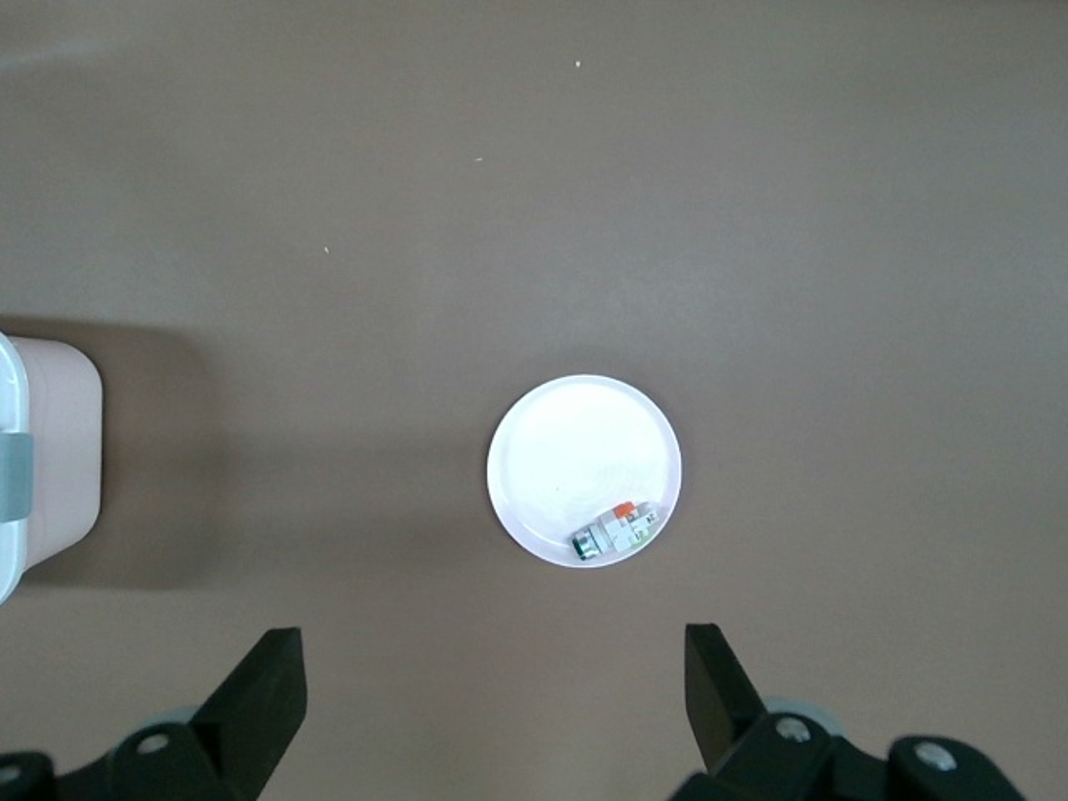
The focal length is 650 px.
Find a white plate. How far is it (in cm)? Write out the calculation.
Location: (584, 446)
Edges: (488, 471), (681, 471)
Size in pixels = 681 - 488 = 193 px
Physical size ≈ 18.5 cm
Distance from the camera = focal length * physical size / size in pixels = 650 * 18.5 / 193 = 62.3 cm
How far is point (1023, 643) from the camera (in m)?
0.647
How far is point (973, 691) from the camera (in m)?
0.650
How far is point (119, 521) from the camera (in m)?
0.626
